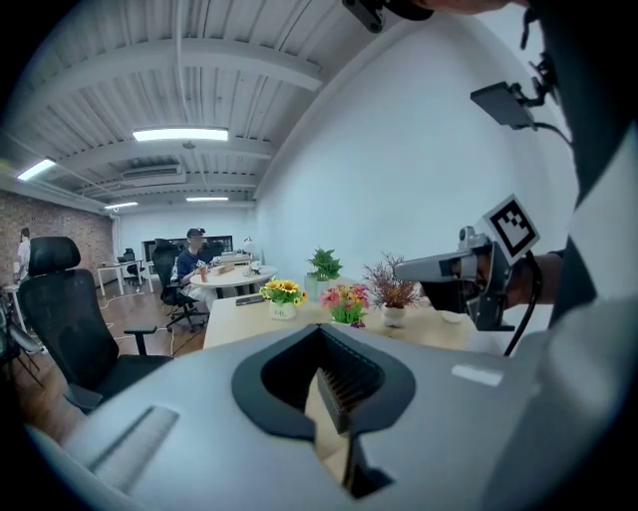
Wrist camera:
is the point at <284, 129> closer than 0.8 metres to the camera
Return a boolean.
false
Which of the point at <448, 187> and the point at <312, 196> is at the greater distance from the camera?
point at <312, 196>
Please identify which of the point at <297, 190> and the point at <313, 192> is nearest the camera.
point at <313, 192>
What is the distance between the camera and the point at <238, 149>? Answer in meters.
2.15
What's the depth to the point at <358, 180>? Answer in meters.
1.10
